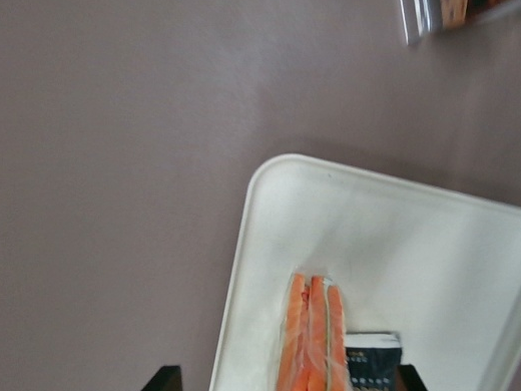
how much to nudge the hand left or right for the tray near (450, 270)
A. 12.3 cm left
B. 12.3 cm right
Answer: B
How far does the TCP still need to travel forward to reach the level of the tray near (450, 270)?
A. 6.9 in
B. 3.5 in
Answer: A
